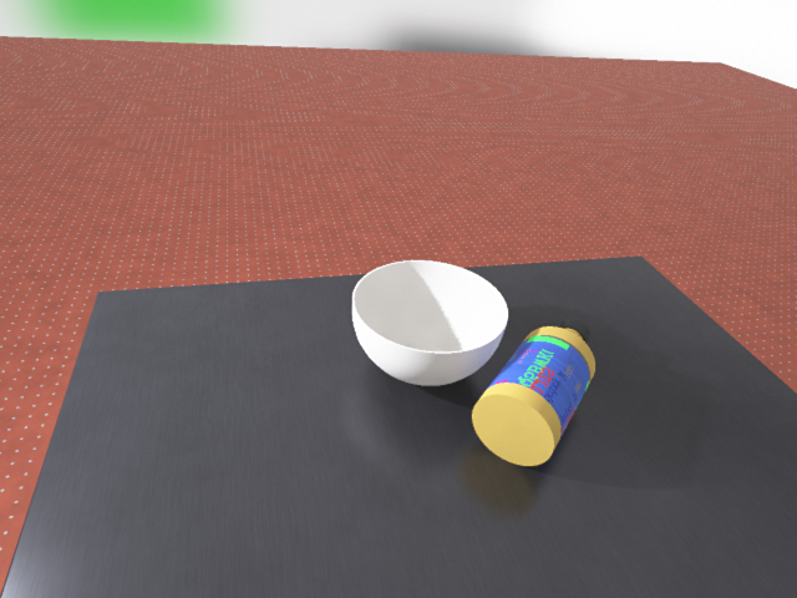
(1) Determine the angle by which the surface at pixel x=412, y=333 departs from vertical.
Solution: about 53°
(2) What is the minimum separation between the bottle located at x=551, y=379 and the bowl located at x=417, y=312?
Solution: about 0.013 m
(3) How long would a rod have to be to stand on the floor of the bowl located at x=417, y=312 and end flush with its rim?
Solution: about 0.067 m
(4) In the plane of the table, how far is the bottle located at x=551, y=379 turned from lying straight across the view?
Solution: about 57°
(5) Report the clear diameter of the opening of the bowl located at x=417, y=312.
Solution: about 0.127 m
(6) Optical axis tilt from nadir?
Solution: about 55°
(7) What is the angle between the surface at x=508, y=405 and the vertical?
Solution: about 0°
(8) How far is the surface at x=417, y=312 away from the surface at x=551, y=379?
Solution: about 0.160 m
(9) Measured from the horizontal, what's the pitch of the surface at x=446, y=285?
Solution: about 78°
